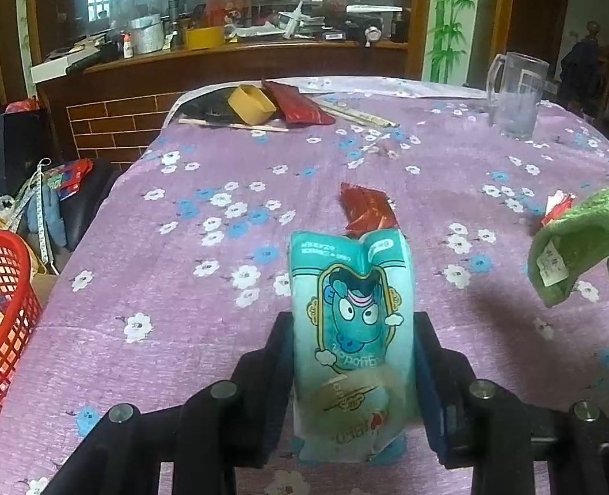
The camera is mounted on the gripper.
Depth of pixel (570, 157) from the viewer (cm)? About 46.9 cm.
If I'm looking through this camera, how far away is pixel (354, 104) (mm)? About 607 mm.
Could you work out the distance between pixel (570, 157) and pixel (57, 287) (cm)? About 73.7 cm.
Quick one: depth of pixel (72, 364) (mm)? About 205 mm.
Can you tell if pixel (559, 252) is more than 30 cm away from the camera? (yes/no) No.
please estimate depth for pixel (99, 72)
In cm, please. About 83.3 cm.
